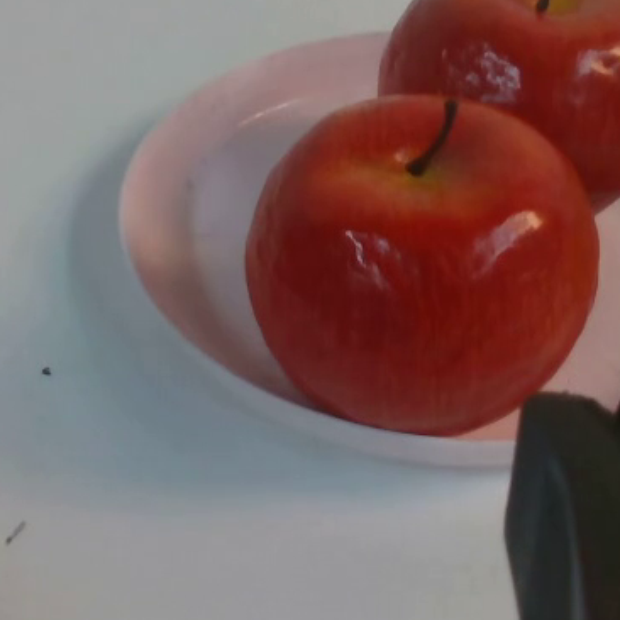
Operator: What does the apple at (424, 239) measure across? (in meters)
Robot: 0.079 m
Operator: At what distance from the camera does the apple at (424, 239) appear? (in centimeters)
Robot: 21.3 cm
